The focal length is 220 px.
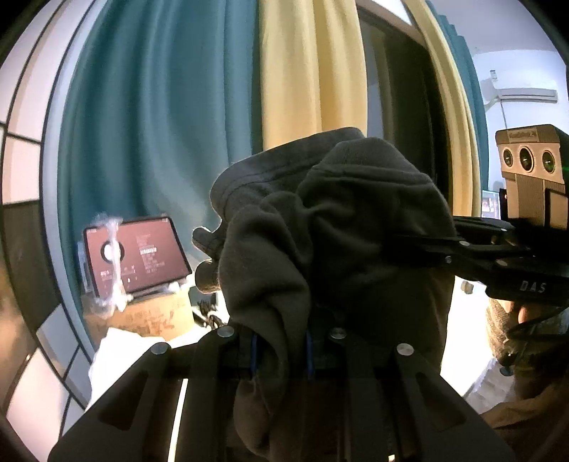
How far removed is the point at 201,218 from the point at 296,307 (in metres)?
0.482

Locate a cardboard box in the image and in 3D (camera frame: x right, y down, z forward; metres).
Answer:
[149,316], at (-0.269, 0.170, 0.355)

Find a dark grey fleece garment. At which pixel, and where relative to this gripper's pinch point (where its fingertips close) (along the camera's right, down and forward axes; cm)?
(320, 231), offset (1.9, -3.5, -2.5)

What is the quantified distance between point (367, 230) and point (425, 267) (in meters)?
0.047

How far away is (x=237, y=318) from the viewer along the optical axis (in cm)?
8.5

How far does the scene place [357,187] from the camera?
0.110 meters

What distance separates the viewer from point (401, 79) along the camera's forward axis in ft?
3.141

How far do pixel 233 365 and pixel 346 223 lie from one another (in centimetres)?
8.5

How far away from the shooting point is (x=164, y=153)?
0.428 meters

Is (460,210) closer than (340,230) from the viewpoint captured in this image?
No

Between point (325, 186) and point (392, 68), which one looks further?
point (392, 68)

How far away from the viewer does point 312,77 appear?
1.560 ft

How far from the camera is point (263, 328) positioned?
0.261 ft

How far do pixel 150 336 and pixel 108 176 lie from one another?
0.388m

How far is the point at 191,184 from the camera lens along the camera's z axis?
47.8 centimetres

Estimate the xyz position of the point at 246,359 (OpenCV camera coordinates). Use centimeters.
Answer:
(-1.3, 4.5, 6.7)

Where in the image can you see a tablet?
(135, 256)

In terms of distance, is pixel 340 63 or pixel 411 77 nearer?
pixel 340 63

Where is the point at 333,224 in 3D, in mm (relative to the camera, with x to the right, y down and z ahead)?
(26, -4, 108)

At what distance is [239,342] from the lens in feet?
0.246
